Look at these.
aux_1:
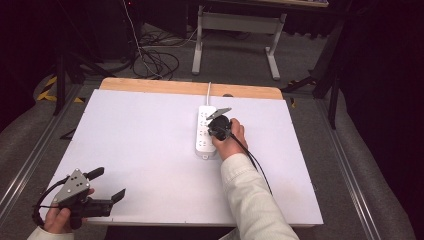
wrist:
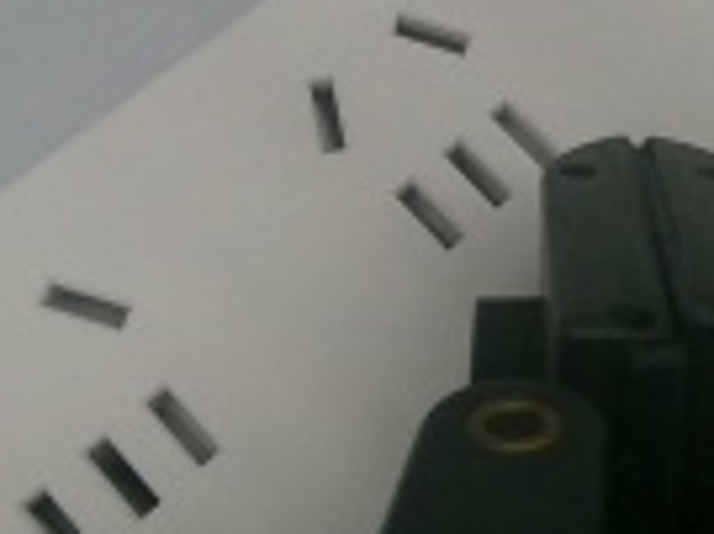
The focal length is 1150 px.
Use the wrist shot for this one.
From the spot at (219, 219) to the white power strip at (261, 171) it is 0.006 m.
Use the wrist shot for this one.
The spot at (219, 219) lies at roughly 0.108 m from the camera.
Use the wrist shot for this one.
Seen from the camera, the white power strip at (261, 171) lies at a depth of 0.109 m.
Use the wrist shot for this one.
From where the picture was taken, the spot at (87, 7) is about 0.150 m away.
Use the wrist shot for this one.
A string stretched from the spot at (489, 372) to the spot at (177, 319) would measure 0.032 m.
